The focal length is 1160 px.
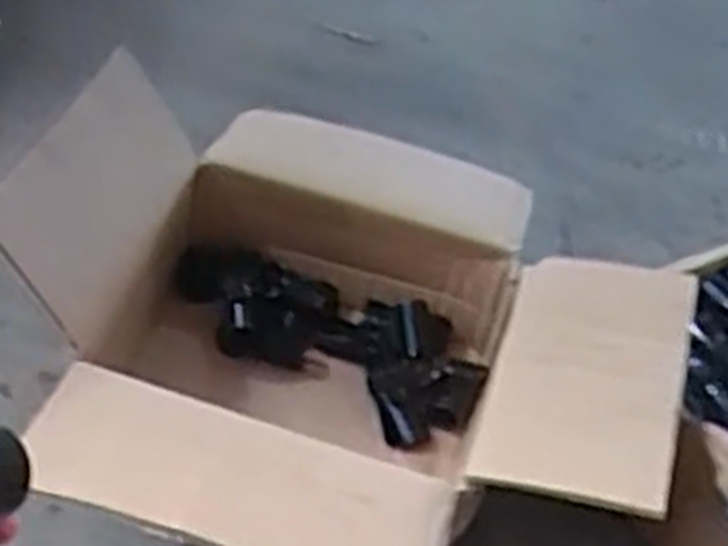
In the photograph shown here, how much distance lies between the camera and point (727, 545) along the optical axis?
94.6 centimetres

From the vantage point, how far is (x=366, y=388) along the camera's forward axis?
106.9cm

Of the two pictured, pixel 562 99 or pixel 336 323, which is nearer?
pixel 336 323

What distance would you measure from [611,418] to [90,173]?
1.450 ft

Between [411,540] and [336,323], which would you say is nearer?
[411,540]

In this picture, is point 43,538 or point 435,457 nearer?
point 43,538

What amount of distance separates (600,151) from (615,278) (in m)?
0.449

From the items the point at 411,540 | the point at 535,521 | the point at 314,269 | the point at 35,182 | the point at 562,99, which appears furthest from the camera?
the point at 562,99

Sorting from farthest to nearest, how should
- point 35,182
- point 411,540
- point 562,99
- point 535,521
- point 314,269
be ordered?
point 562,99 → point 314,269 → point 535,521 → point 35,182 → point 411,540

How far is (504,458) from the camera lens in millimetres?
857

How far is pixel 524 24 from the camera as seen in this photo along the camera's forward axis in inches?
62.97

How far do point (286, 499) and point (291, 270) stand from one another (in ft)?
1.191

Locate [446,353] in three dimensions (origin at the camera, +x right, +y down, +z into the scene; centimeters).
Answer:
(7.3, 7.4, 107.5)

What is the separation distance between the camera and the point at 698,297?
1.060 metres

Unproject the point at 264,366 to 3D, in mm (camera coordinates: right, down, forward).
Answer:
(-93, 87, 1082)

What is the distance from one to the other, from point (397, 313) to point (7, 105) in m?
0.561

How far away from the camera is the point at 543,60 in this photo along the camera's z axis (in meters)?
1.529

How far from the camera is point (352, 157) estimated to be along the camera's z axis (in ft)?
3.841

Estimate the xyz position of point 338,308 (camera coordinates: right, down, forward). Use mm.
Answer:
(-25, 33, 1095)

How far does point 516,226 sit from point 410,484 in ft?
1.335

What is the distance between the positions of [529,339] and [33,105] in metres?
0.701

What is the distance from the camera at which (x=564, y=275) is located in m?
1.015

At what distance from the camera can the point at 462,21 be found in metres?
1.595
